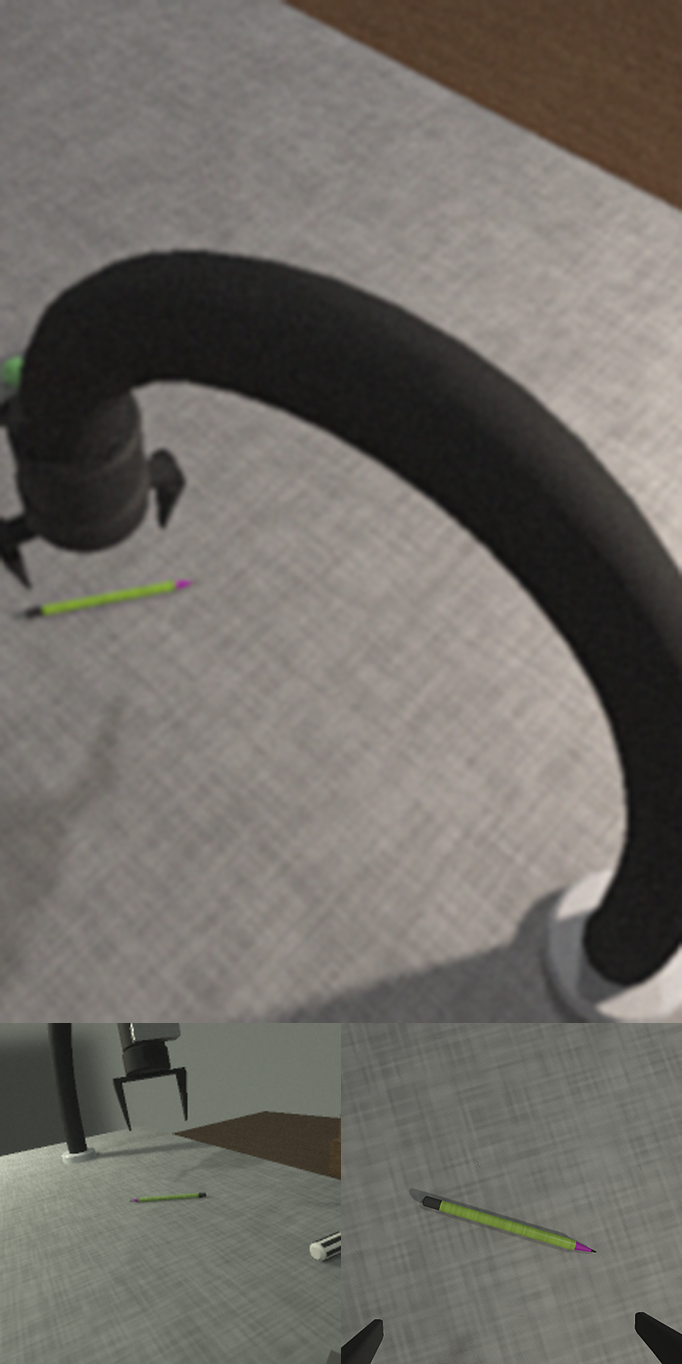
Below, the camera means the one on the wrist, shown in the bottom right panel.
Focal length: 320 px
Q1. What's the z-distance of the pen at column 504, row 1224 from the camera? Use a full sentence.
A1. The distance between the lens and the pen at column 504, row 1224 is 22.9 centimeters.

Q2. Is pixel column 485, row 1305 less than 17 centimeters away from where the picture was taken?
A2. no

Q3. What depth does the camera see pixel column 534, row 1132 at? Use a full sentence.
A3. Pixel column 534, row 1132 has a depth from the camera of 24.5 centimeters.

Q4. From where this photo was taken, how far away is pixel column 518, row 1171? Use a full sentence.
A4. Seen from the camera, pixel column 518, row 1171 lies at a depth of 24.1 centimeters.

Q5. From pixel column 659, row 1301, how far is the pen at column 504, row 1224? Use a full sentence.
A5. The segment joining pixel column 659, row 1301 and the pen at column 504, row 1224 has a length of 12.5 centimeters.

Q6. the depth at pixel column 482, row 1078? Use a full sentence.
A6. From where the picture was taken, pixel column 482, row 1078 is about 24.7 centimeters away.

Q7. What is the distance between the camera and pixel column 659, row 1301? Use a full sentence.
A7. From the lens, pixel column 659, row 1301 is about 24.0 centimeters away.

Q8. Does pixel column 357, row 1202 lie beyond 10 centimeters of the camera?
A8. yes

